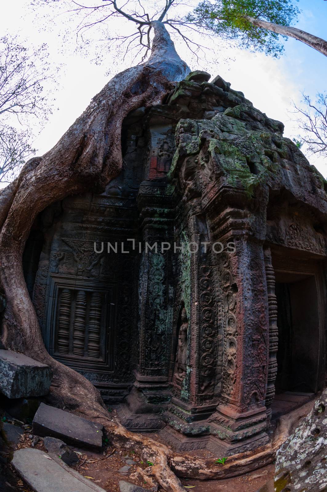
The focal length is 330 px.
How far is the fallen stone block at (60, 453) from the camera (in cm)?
249.8
